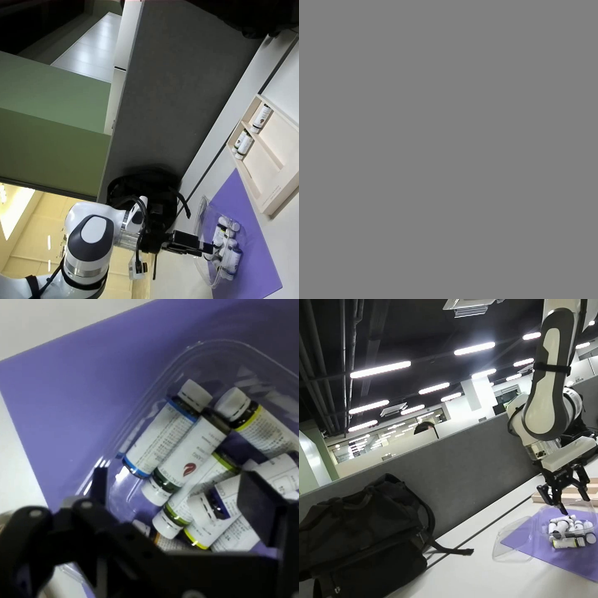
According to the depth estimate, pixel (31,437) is 246 mm from the camera.
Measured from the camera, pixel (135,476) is 255 mm away.
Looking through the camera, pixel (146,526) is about 255 mm away.
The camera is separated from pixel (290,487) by 208 mm.
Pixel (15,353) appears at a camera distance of 230 mm.
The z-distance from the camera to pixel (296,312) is 225 mm.
